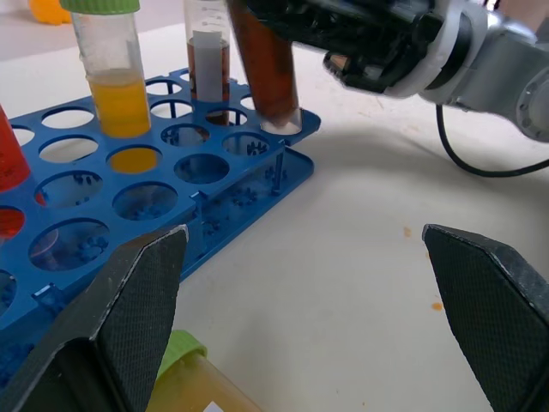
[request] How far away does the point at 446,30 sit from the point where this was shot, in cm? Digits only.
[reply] 17.8
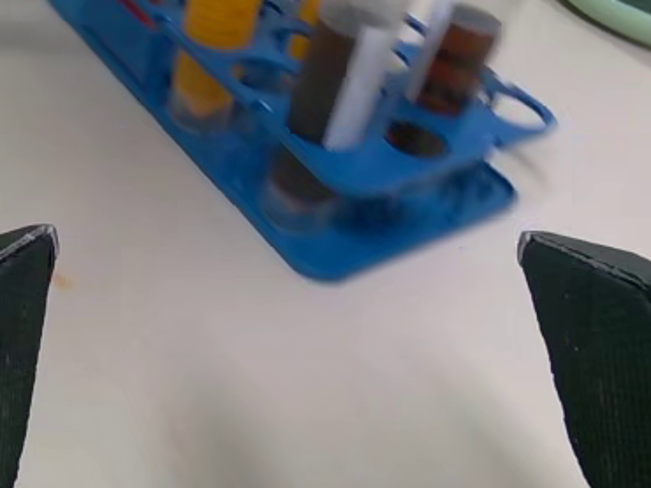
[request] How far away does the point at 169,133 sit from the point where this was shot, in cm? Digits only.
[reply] 29.6
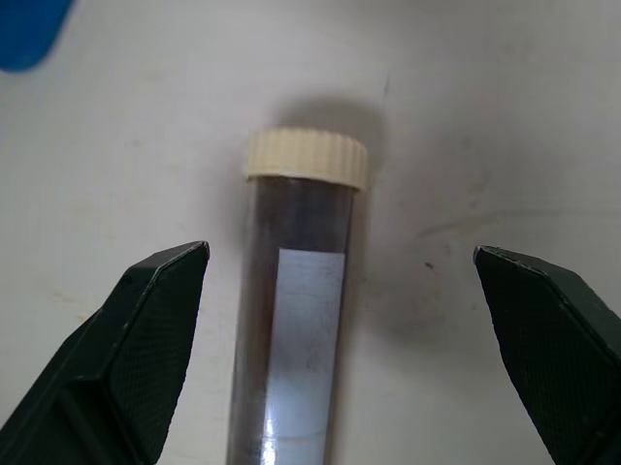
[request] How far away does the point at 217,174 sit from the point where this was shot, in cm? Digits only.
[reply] 13.0
